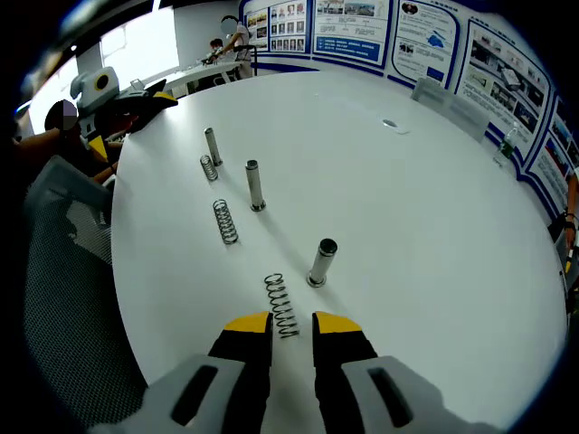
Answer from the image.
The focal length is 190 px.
What distance is there between pixel <402, 293> and pixel <156, 194> (meters)? Answer in JSON.
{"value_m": 0.317}
What distance is there between pixel <335, 128> and pixel <190, 114> (meters)? Answer in JSON.
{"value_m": 0.383}
What distance is there between pixel <192, 299> and pixel <382, 186> (meters)? Answer in JSON.
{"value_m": 0.253}
I'd like to know how much farther pixel <190, 114> is than pixel <429, 206> from where the camera is. [meters] Answer in JSON.
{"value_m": 0.187}
For this image, determine the depth of pixel <382, 186>. [meters] Answer in JSON.
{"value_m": 0.231}
camera to pixel <192, 299> distance pls
[meters] Answer in JSON.
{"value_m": 0.141}
Which has the larger depth value, pixel <156, 194> or pixel <402, 293>? Answer in JSON.
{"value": "pixel <156, 194>"}
If I'm looking through this camera, how far away is pixel <335, 128> (meters)? Answer in JSON.
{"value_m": 0.327}
